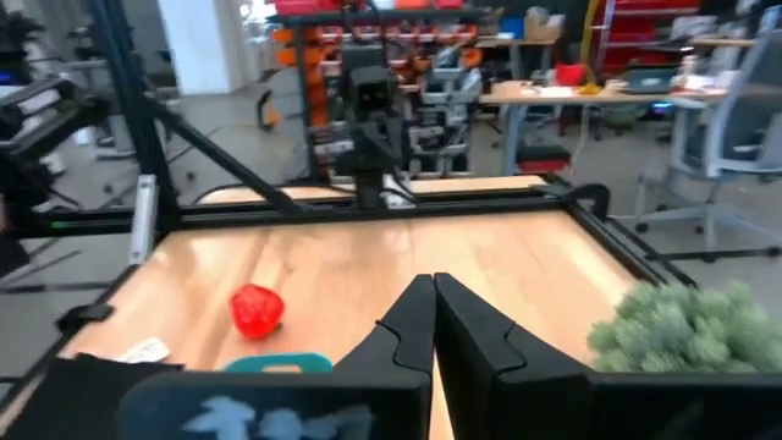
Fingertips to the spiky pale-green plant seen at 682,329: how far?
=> 25.2cm
